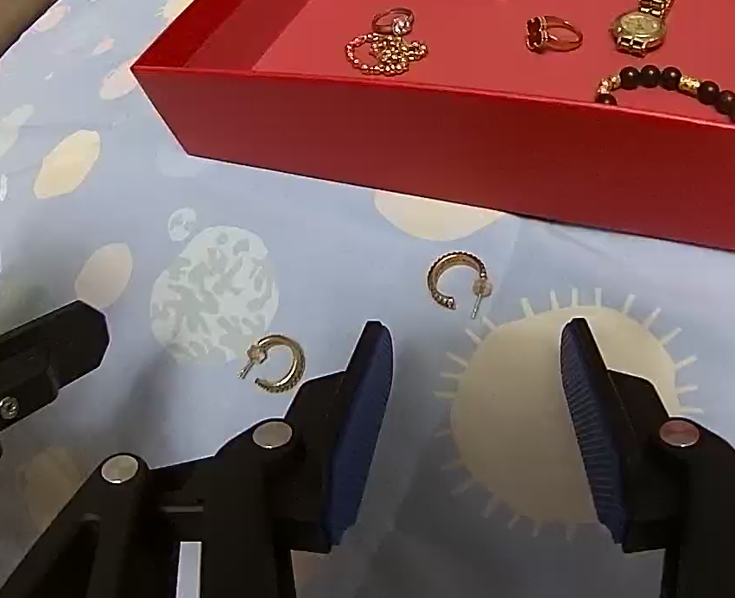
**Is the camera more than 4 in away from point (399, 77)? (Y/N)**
Y.

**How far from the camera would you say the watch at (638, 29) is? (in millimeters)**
170 mm.

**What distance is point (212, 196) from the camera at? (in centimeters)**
19.8 cm.

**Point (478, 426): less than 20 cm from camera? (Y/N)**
Y.

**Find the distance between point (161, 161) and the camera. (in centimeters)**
21.8 cm.

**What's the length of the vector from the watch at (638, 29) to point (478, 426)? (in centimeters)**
16.3 cm.

